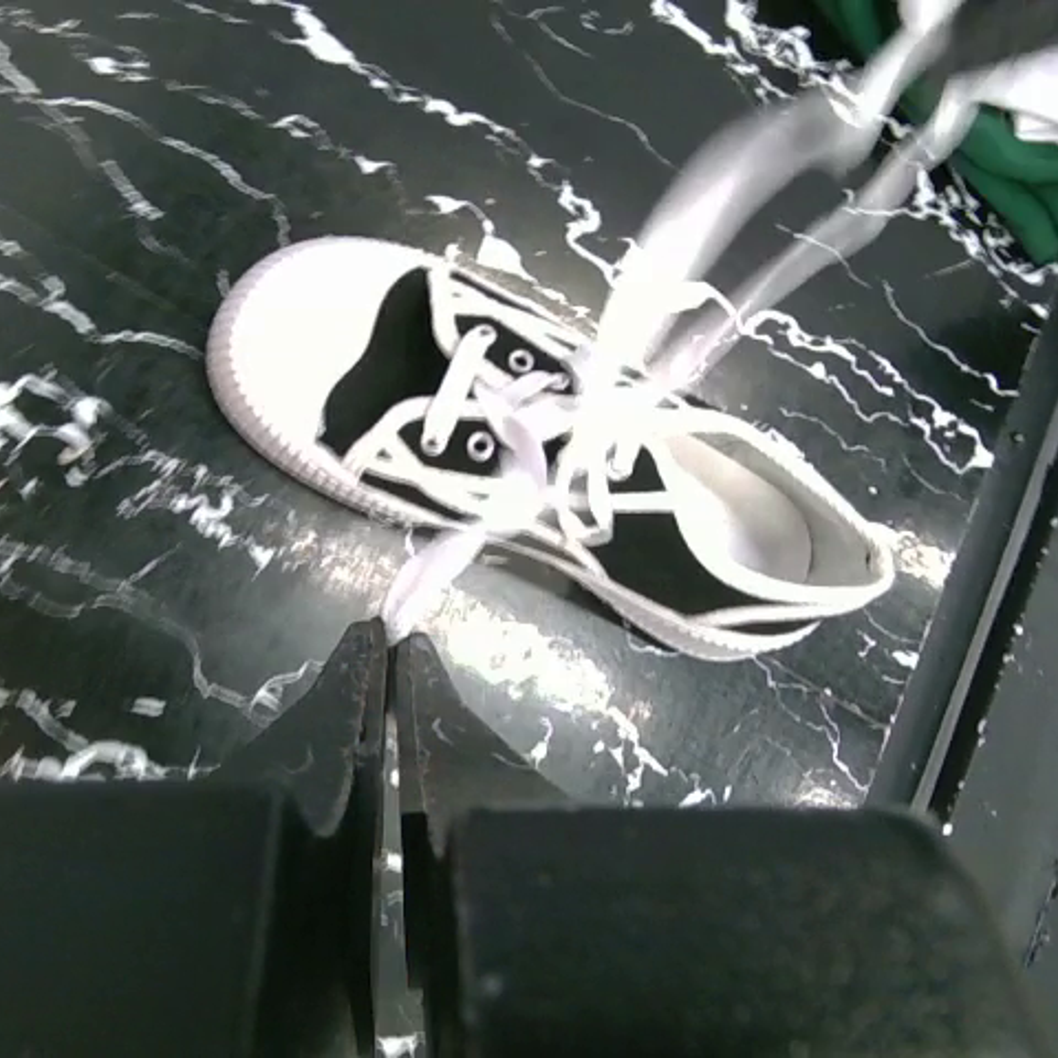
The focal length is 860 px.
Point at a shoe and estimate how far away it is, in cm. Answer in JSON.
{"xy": [378, 369], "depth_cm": 29.4}
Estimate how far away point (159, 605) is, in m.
0.31
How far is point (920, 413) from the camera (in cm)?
39.6
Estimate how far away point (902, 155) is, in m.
0.40
